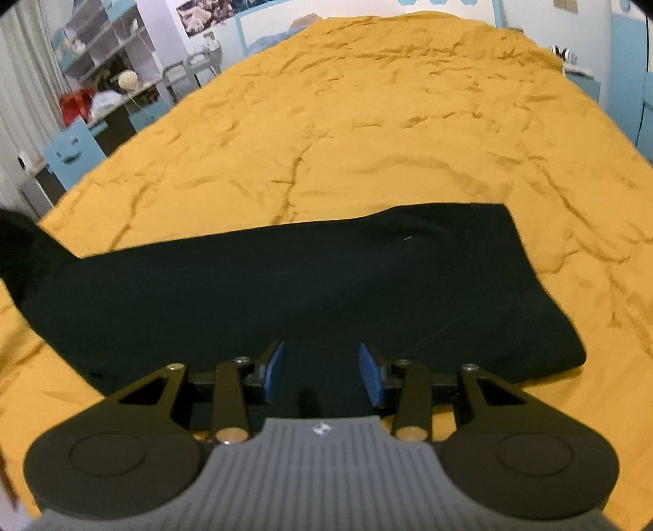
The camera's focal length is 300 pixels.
How far does the camera sit from the spot at x=106, y=243? Use inches. Leave out the unit. 18.1
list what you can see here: black cloth, yellow bedspread, gripper, curtain, shelves, desk, wall pictures
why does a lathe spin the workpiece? So a cutting tool held against it can shape it evenly all the way round.
how far the yellow bedspread located at x=367, y=123 from the spot at x=105, y=81
Use inches. Leave out the unit. 114.0
Could you estimate how far the yellow bedspread located at x=367, y=123 is from the camera? Use inches. Leave out the unit. 19.3
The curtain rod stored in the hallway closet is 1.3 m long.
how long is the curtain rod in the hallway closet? 1.3 m
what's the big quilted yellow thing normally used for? covering a bed
How far is the spot at x=199, y=211 from me, looking through this camera? Use inches. Leave out the unit. 16.8
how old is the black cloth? Can't tell the cloth's age from a photo.
